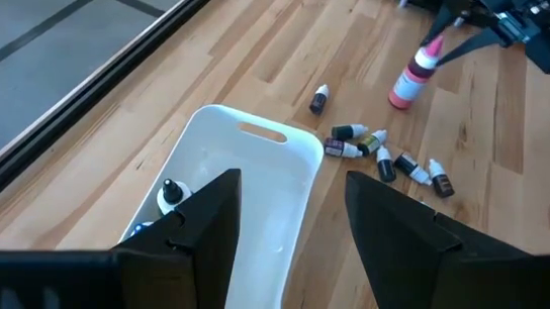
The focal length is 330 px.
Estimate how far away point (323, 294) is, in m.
0.327
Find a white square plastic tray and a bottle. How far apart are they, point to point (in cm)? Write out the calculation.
White square plastic tray: at (216, 147), depth ~ 39.7 cm
Bottle: at (419, 72), depth ~ 42.6 cm
Gap in the image plane ~ 27.7 cm
Depth gap = 42.6 - 39.7 = 2.9 cm
Distance = sqrt(gap in the image plane**2 + depth gap**2) = sqrt(27.7**2 + 2.9**2) = 27.9 cm
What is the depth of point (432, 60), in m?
0.408
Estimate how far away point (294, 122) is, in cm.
45.1
